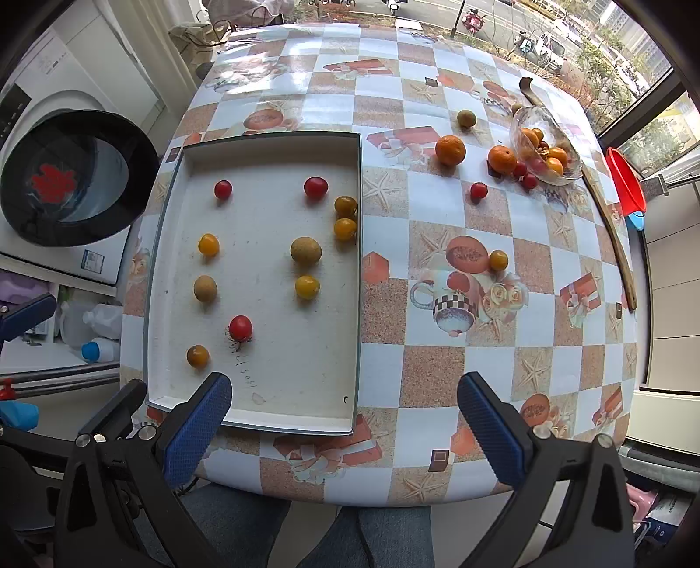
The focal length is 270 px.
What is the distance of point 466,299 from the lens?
0.26 meters

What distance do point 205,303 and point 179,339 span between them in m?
0.05

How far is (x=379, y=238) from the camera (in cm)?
26.8

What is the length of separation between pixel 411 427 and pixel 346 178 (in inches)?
10.63

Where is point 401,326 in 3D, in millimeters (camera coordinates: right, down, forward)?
(56, 27, 257)

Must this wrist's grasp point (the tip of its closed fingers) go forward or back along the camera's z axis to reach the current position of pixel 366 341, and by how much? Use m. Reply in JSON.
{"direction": "forward", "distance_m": 0.125}

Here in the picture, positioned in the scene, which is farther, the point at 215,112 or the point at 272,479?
the point at 215,112

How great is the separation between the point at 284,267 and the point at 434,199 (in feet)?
0.59

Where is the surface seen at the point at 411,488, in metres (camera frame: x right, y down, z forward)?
(0.072, 0.202, 0.227)

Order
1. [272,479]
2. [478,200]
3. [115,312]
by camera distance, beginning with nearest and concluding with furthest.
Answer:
1. [272,479]
2. [478,200]
3. [115,312]

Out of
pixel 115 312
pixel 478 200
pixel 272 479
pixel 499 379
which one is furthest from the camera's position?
pixel 115 312

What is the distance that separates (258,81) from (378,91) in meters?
0.19

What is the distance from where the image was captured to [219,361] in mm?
244

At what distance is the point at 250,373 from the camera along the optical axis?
243 millimetres

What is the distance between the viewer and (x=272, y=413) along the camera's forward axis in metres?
0.24

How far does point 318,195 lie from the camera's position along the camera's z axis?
0.850ft

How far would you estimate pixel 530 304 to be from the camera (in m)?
0.26

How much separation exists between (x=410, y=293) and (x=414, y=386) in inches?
3.63

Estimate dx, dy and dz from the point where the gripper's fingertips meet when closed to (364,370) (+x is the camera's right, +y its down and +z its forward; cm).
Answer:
(1.9, 3.2, 12.2)

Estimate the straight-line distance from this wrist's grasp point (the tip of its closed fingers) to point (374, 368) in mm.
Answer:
129

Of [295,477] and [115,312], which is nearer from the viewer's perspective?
[295,477]

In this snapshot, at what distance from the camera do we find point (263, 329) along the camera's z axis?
0.25 meters

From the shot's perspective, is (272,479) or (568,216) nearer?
(272,479)

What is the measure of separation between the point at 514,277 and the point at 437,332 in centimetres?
11.8

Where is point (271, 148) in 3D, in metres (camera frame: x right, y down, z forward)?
(-0.082, -0.172, 0.266)

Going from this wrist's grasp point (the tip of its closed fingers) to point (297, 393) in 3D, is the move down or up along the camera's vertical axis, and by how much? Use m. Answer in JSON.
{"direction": "down", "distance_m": 0.054}

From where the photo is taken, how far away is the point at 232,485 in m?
0.23
